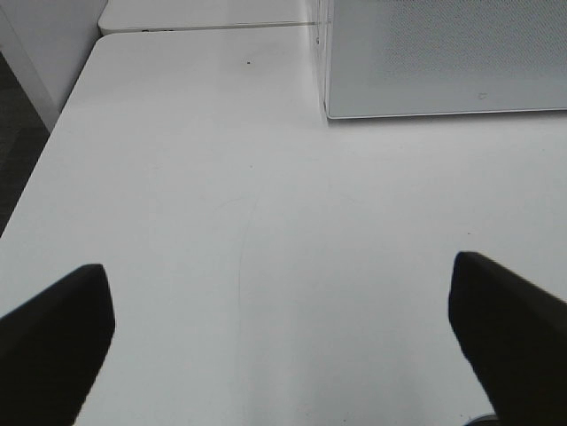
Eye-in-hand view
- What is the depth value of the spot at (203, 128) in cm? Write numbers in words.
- Fifty-six centimetres
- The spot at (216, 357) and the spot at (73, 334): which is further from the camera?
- The spot at (216, 357)
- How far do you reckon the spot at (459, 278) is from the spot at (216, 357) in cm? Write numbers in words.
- Twenty-nine centimetres
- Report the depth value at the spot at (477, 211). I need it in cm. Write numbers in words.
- Forty-five centimetres
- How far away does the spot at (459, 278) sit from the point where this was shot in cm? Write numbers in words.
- Twelve centimetres
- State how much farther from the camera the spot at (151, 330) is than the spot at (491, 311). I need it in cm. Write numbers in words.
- Twenty-eight centimetres
